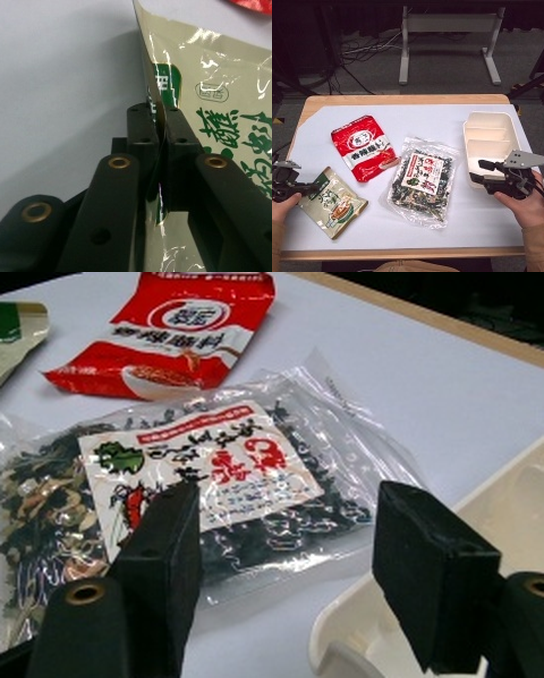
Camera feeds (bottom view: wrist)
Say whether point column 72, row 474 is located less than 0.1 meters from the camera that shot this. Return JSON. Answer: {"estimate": false}
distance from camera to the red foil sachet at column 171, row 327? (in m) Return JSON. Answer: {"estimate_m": 0.418}
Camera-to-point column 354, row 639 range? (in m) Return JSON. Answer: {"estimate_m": 0.180}
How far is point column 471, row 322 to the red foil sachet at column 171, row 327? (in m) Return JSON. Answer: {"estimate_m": 1.860}
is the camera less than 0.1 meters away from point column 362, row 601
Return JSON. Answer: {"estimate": false}
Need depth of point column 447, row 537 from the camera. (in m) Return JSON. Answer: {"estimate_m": 0.076}
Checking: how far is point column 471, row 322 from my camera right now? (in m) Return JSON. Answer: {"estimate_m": 1.919}
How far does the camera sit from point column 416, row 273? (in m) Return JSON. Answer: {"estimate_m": 1.530}
